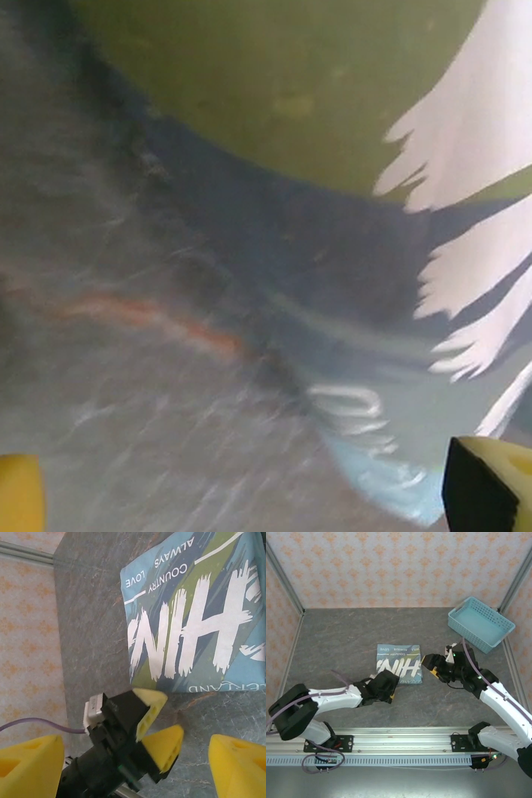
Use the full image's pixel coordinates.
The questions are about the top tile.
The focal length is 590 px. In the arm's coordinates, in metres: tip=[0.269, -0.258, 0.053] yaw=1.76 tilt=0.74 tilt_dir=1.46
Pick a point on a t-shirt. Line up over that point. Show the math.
T-shirt: at (361, 73)
Spot straight below the gripper: (108, 333)
Error right in the image ~ 0.023 m
Error up in the image ~ 0.058 m
Image right, in the arm's axes = (cos(yaw), sin(yaw)) = (cos(1.76), sin(1.76)) = (-0.188, 0.982)
Image up, in the arm's axes = (-sin(yaw), cos(yaw)) = (-0.982, -0.188)
Move = error right * image right + error up * image up = 0.023 * (-0.188, 0.982) + 0.058 * (-0.982, -0.188) = (-0.061, 0.012) m
Target = tip + move = (0.269, -0.258) + (-0.061, 0.012) = (0.208, -0.246) m
Distance to move = sqrt((-0.061)**2 + 0.012**2) = 0.062 m
Lined up already (within 0.02 m)? 0.062 >= 0.02, so no
